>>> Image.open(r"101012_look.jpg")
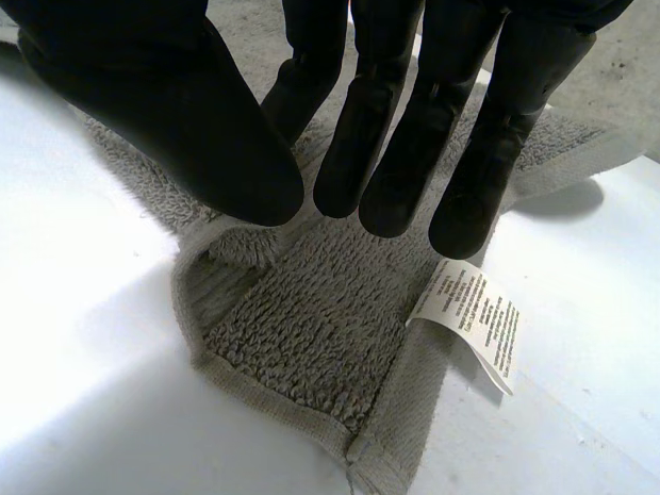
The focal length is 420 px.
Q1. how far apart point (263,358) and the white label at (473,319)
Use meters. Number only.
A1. 0.07

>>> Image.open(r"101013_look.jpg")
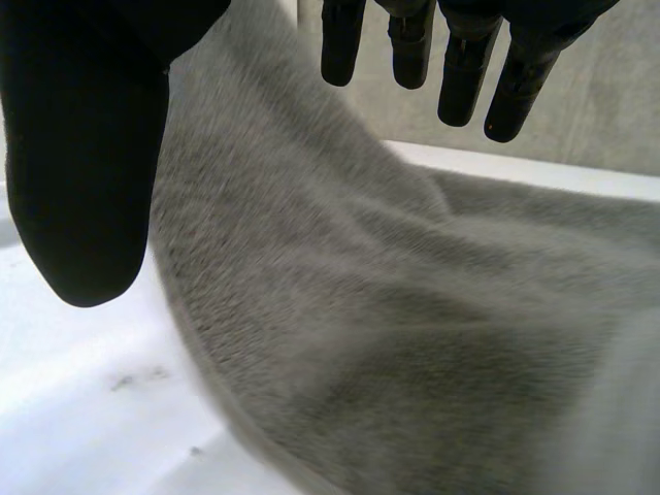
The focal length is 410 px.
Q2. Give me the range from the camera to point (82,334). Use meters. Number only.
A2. 0.29

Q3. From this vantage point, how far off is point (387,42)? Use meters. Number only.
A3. 0.77

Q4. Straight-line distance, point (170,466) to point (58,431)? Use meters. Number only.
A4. 0.08

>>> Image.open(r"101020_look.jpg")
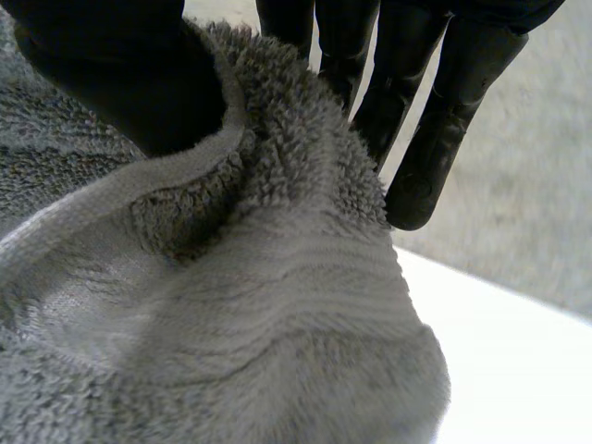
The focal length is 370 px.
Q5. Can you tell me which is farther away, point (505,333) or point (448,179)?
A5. point (448,179)

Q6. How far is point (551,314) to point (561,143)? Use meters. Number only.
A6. 0.26

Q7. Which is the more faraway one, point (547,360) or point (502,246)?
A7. point (502,246)

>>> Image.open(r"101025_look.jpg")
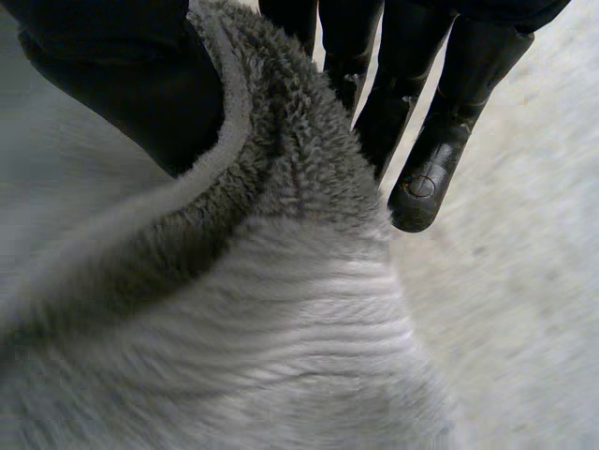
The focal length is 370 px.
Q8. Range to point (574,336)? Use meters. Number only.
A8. 0.28

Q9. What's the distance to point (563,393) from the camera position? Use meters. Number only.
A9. 0.27

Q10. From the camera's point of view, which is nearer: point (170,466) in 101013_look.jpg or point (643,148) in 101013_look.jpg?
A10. point (170,466) in 101013_look.jpg

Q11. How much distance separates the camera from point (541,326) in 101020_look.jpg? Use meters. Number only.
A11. 0.51

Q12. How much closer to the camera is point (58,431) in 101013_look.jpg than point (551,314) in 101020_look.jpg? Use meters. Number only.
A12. 0.32

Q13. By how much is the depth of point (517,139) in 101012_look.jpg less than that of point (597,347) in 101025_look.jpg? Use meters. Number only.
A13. 0.16

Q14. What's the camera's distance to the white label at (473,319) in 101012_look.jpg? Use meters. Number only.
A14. 0.15

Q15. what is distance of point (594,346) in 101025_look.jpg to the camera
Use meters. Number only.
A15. 0.27

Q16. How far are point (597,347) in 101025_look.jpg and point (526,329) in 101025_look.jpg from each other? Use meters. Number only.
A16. 0.05

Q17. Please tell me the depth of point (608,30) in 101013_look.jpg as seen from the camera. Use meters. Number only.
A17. 0.56

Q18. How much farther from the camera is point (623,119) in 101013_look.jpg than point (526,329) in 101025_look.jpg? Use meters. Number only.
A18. 0.30

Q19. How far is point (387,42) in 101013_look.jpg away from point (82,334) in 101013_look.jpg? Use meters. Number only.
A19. 0.72

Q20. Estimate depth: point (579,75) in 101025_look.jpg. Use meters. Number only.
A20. 0.29

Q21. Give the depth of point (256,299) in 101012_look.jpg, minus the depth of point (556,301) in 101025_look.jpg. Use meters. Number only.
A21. -0.15

